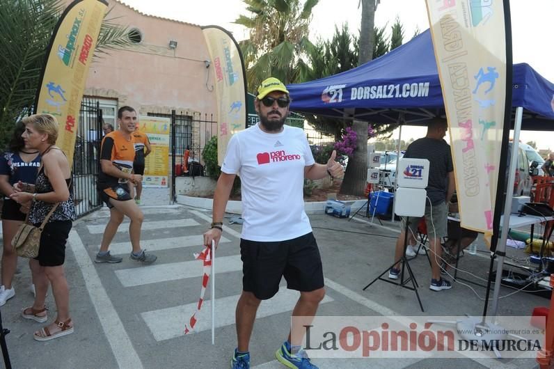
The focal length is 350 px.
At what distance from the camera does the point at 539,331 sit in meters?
3.30

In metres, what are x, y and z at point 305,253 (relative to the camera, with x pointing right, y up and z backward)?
(0.19, -0.46, -2.36)

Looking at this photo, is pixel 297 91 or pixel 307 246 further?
pixel 297 91

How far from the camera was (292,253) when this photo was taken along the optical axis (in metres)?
2.34

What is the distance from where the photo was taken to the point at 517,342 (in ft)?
10.1

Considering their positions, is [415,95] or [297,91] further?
[297,91]

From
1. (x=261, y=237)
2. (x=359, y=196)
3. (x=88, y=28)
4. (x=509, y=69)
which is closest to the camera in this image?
(x=261, y=237)

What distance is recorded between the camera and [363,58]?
382 inches

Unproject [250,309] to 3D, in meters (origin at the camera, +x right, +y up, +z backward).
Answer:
(-0.18, -0.83, -2.36)

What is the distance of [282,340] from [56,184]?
2150mm

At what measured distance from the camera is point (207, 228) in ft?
21.6

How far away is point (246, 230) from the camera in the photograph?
2.33 meters

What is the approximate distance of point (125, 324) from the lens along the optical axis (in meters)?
3.10

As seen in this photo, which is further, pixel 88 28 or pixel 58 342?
pixel 88 28

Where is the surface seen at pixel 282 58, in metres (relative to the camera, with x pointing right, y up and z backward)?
(0.21, 4.56, -12.79)

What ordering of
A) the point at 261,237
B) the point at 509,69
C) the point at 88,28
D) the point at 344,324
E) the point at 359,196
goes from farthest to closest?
the point at 359,196
the point at 88,28
the point at 344,324
the point at 509,69
the point at 261,237

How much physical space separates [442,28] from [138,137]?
3.81 metres

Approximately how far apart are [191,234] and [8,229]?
3.08 metres

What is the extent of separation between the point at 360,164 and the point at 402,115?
3365mm

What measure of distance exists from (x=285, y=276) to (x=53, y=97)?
10.6ft

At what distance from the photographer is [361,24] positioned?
972 cm

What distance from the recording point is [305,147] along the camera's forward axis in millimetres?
2576

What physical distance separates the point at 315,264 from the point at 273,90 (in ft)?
3.92
